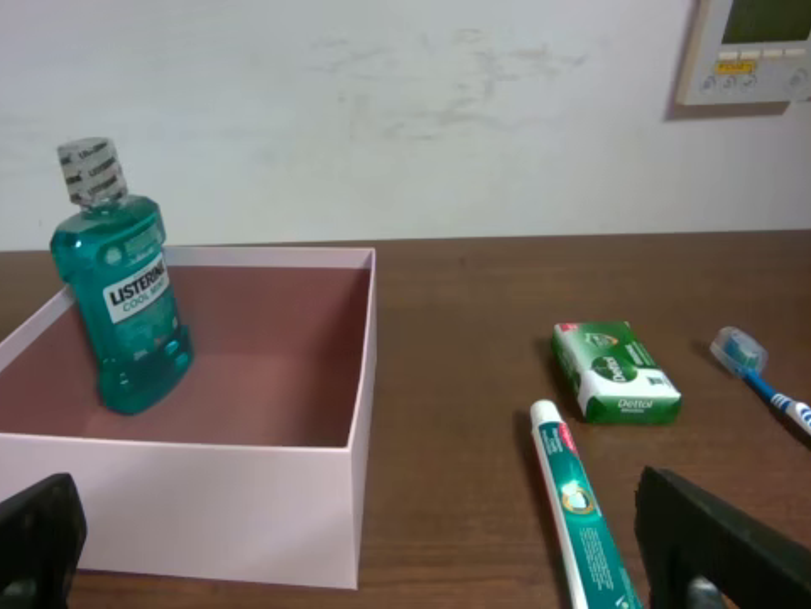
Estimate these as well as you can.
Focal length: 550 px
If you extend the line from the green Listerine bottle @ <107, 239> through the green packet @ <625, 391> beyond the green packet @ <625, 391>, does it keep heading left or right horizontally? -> right
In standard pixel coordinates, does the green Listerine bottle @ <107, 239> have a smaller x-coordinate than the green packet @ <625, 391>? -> yes
